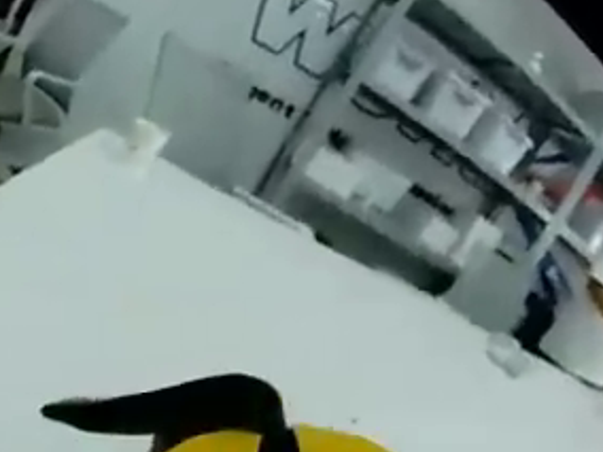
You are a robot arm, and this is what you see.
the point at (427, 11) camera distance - 2.09 metres
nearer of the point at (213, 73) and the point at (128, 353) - the point at (128, 353)
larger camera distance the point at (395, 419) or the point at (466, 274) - the point at (466, 274)
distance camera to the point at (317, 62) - 2.48 metres
